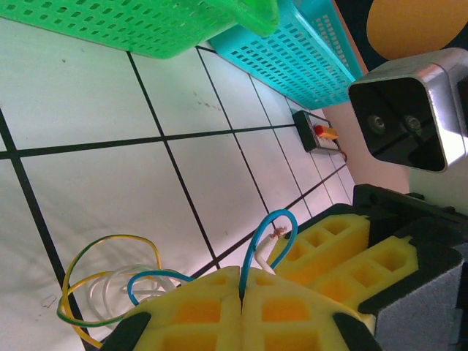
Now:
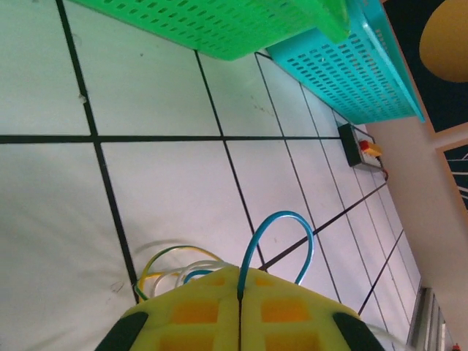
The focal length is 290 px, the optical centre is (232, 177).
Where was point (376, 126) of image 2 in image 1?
[331, 110]
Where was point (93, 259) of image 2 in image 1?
[17, 277]
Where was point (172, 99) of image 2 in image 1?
[103, 104]
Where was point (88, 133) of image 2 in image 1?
[4, 149]
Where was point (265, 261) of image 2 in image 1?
[216, 255]
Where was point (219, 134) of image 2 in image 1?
[158, 134]
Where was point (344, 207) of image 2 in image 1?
[301, 192]
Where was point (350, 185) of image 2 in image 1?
[307, 170]
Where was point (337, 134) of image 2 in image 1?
[292, 122]
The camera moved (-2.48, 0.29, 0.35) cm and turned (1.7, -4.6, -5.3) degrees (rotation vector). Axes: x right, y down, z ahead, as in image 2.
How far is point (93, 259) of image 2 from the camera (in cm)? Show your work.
Same point in image 1: (17, 277)
Lens distortion: small
Without the rotation = (17, 277) rotated by (-1.7, 4.6, 5.3) degrees = (41, 263)
Disparity in x = 41 - 93 = -52 px
Pixels from centre = 41 - 232 = -191 px
Depth = (focal length * move right - pixels from centre * move ahead) / disparity = (290 * (-2.48) - (-191) * 0.35) / (-52) = (-719.2 - (-66.85)) / (-52) = -652.35 / (-52) = 12.5 cm
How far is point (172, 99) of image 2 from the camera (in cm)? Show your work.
Same point in image 1: (103, 104)
Lens distortion: small
Without the rotation = (103, 104) rotated by (-1.7, 4.6, 5.3) degrees = (137, 105)
Disparity in x = 137 - 172 = -35 px
Pixels from centre = 137 - 232 = -95 px
Depth = (focal length * move right - pixels from centre * move ahead) / disparity = (290 * (-2.48) - (-95) * 0.35) / (-35) = (-719.2 - (-33.25)) / (-35) = -685.95 / (-35) = 19.6 cm
